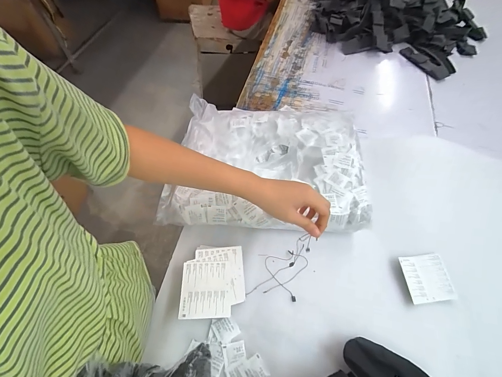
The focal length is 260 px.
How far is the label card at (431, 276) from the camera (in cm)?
53.2
